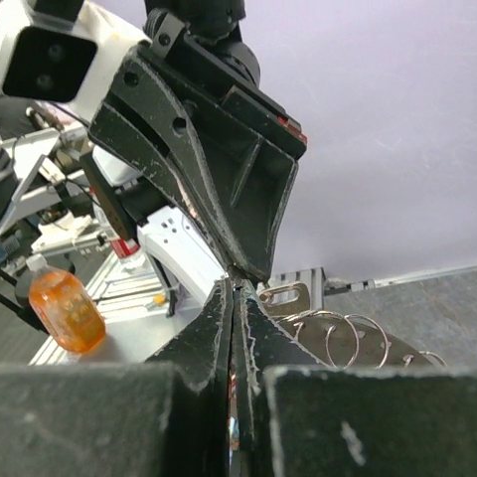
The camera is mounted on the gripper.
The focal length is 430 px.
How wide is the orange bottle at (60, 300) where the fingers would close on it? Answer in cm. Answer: 9.2 centimetres
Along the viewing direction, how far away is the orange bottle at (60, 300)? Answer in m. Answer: 0.761 metres
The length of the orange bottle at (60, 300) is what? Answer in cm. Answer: 20.3 centimetres
